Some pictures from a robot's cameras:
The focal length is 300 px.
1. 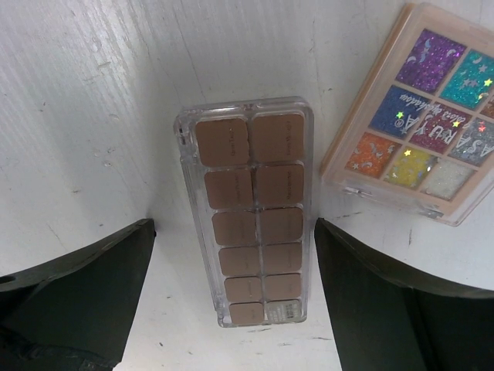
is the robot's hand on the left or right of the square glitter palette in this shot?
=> left
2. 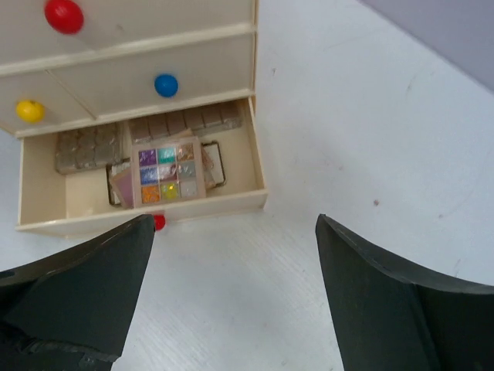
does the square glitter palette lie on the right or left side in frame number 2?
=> left
